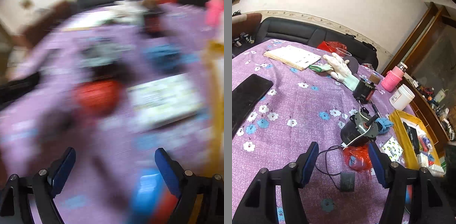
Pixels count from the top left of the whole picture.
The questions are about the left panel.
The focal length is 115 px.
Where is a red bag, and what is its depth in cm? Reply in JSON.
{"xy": [97, 98], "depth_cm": 13.2}
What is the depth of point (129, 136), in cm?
13.3
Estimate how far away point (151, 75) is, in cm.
15.9
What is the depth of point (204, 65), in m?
0.141
